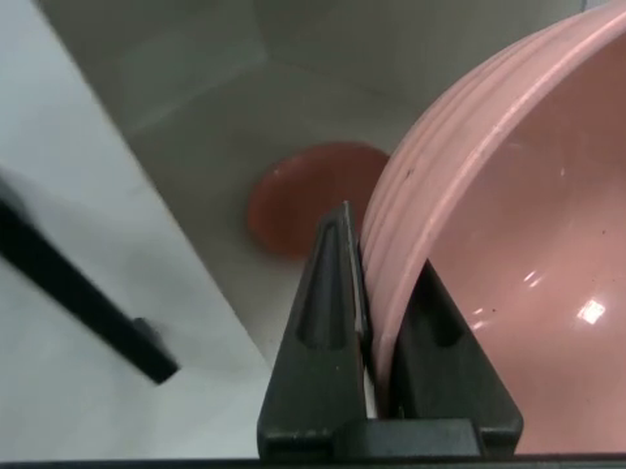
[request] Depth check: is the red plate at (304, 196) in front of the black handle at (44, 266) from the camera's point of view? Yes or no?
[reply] no
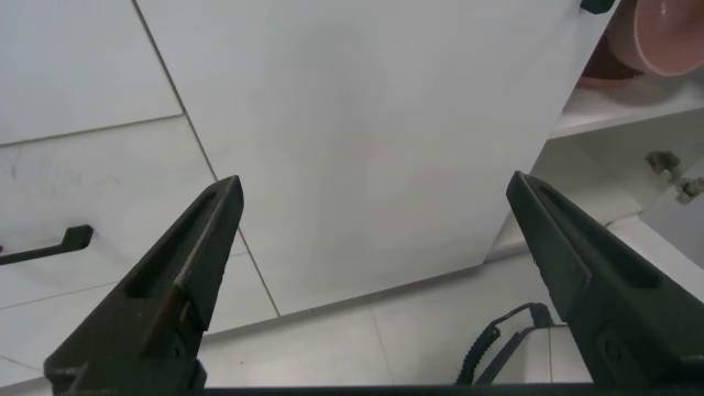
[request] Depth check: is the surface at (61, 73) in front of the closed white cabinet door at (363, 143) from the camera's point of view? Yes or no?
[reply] yes
